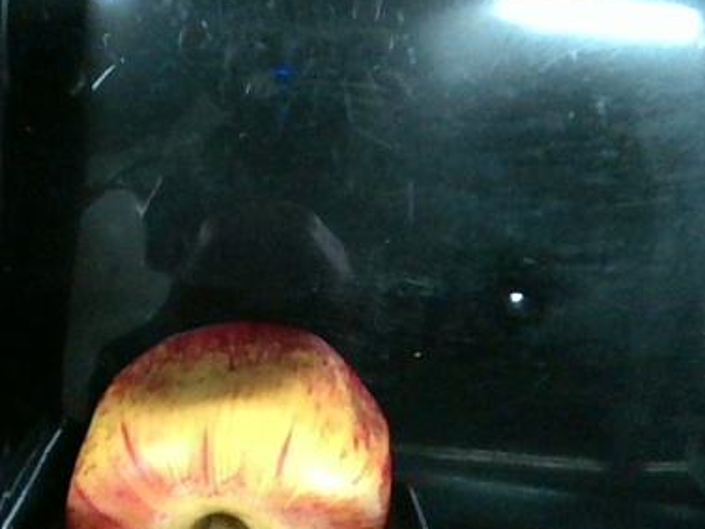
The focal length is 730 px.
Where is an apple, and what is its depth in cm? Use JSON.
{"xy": [229, 496], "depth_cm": 12.8}
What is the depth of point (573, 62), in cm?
18.7
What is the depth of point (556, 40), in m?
0.19
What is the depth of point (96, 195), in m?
0.20
